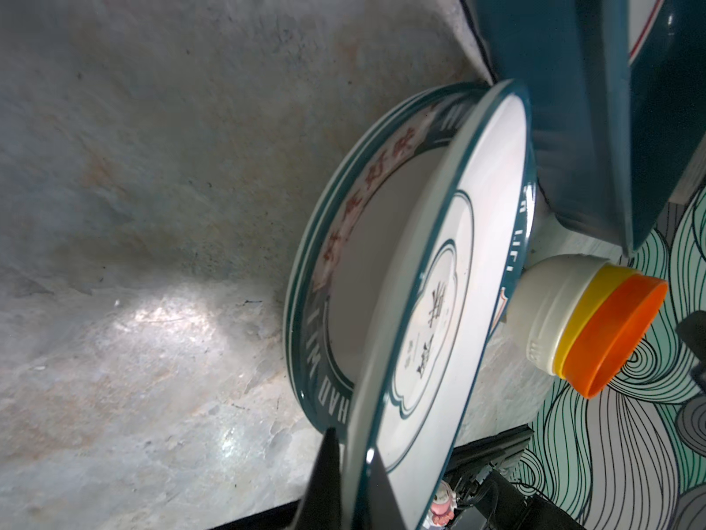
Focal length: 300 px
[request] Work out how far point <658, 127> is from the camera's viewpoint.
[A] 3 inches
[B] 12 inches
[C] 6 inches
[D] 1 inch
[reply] [B] 12 inches
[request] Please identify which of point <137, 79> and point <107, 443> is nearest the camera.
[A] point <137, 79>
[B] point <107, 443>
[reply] [A] point <137, 79>
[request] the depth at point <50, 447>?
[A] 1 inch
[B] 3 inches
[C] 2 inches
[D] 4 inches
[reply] [D] 4 inches
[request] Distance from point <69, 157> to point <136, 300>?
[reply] 2 inches
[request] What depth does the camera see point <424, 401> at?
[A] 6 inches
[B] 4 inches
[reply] [A] 6 inches
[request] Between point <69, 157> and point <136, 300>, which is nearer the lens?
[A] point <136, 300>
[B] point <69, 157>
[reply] [B] point <69, 157>
